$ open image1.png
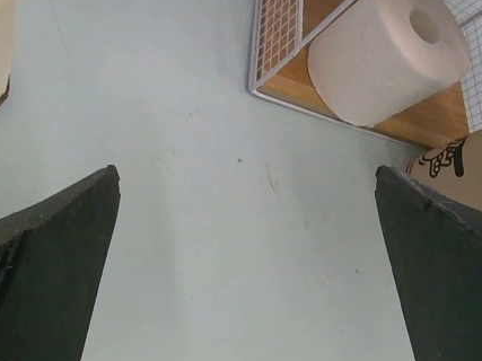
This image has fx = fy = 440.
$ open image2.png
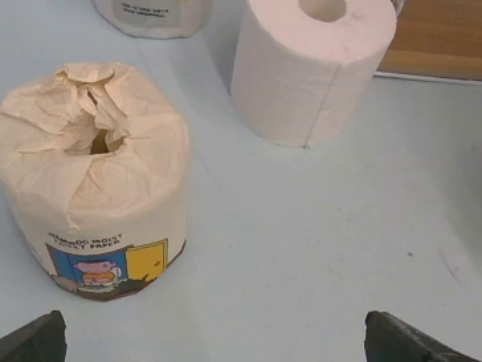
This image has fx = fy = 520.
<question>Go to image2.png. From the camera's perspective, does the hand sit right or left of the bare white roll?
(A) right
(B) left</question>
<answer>B</answer>
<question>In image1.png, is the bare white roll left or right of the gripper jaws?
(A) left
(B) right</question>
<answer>B</answer>
